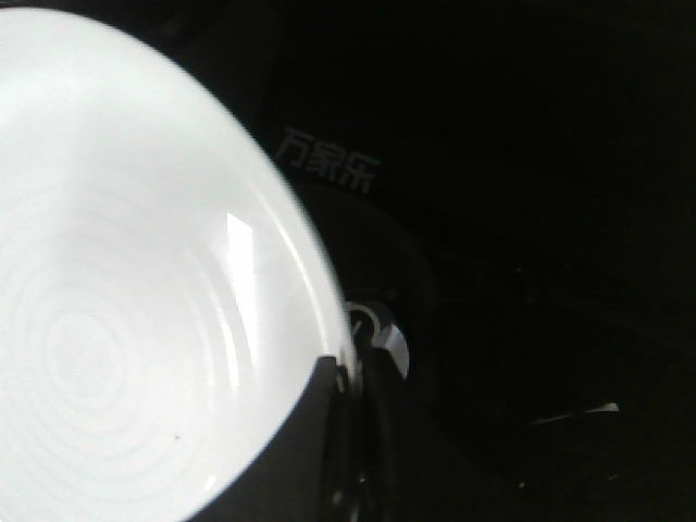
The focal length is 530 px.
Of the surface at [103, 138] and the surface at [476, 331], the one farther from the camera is the surface at [476, 331].
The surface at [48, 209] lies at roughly 14 centimeters from the camera.
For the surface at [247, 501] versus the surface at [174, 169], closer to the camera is the surface at [247, 501].
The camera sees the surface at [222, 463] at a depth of 13 centimeters.
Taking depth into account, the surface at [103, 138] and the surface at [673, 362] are 19 centimeters apart.
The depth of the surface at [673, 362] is 18 centimeters.
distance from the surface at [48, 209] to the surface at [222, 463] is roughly 8 centimeters
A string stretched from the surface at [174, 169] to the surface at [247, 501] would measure 9 centimeters.
